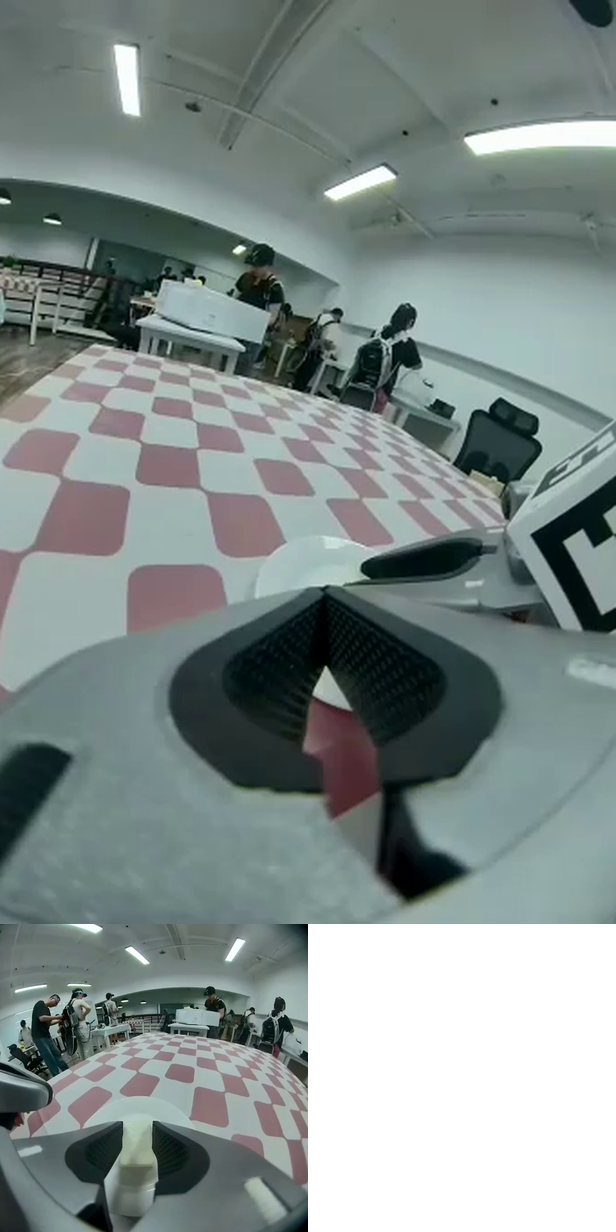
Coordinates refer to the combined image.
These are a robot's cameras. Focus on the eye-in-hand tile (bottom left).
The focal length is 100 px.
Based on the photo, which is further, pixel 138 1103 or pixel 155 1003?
pixel 155 1003

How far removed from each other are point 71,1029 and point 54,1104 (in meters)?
1.81

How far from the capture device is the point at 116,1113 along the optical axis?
0.14m

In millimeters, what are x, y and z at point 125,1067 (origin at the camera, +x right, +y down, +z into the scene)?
(-82, -32, 275)

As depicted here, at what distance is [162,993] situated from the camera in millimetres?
4004

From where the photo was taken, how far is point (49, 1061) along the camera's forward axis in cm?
118.1

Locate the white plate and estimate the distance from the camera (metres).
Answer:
[125, 1107], 0.148 metres

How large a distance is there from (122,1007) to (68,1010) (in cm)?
491.6

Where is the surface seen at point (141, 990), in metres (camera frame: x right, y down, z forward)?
(-0.436, -3.921, 3.411)

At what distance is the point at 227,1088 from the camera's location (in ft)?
0.64

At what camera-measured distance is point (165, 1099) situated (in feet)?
0.58

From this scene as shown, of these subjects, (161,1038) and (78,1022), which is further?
(78,1022)

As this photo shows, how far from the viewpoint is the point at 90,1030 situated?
5.132 ft

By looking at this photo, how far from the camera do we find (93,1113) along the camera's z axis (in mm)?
140

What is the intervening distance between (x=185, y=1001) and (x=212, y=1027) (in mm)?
3903

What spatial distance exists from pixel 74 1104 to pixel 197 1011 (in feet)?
5.91

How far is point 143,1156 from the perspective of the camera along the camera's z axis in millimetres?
93

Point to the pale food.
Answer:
(132, 1161)

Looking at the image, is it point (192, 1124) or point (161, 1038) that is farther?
point (161, 1038)
